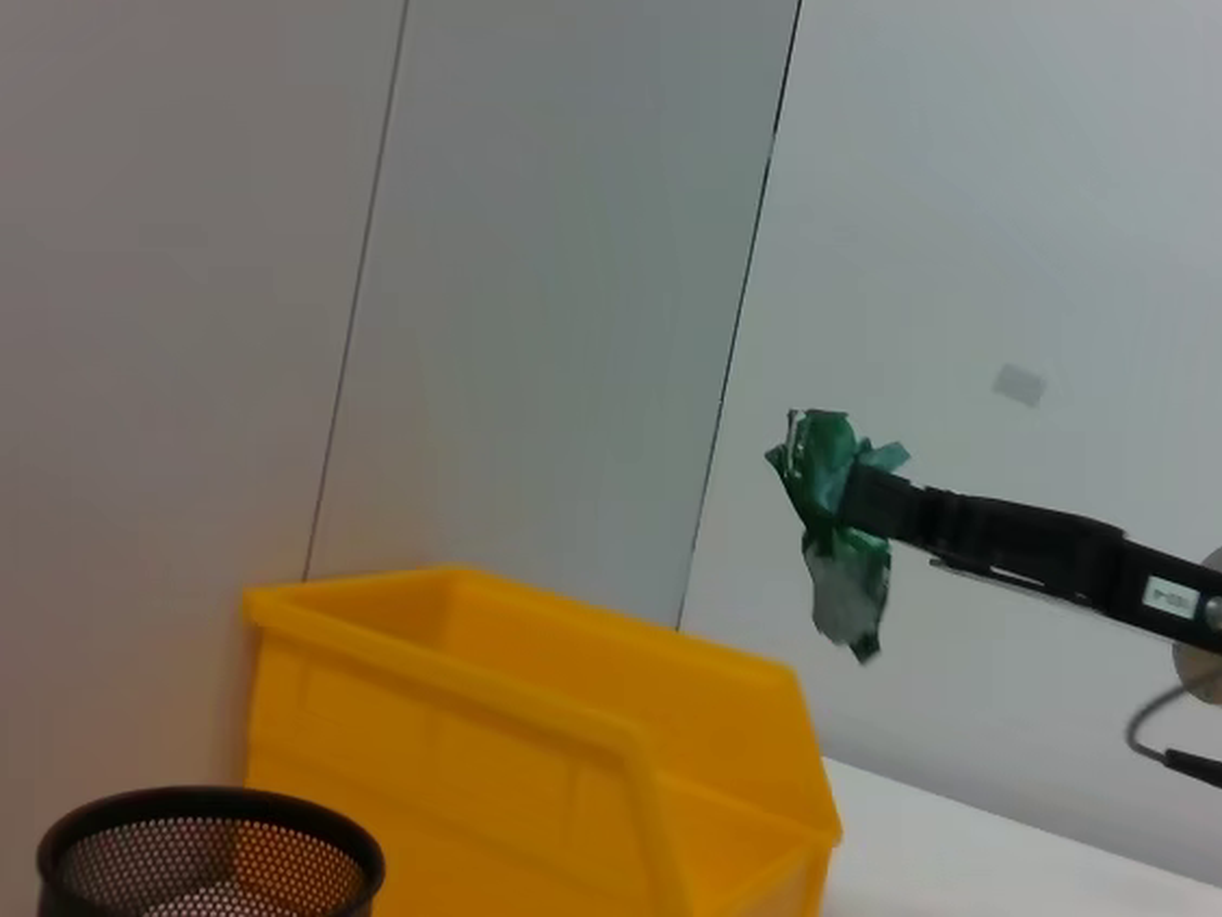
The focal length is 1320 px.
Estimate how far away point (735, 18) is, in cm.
81.9
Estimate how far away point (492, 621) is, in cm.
61.7
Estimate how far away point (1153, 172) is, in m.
0.82
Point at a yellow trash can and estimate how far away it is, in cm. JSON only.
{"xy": [547, 755], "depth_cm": 46.0}
